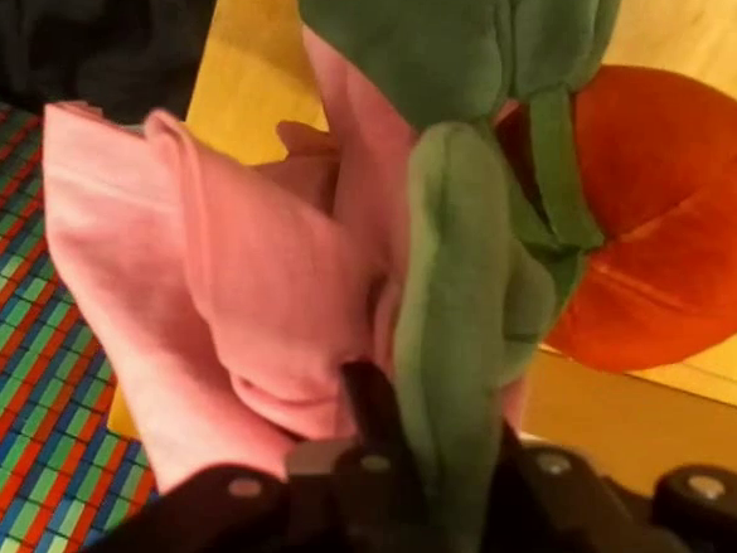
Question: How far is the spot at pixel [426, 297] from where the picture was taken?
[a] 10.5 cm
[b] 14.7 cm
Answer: [b]

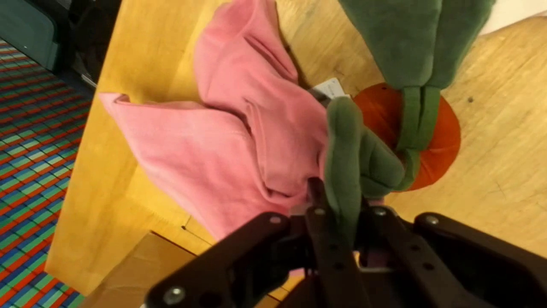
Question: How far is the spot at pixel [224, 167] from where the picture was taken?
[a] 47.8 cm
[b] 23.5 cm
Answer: [b]

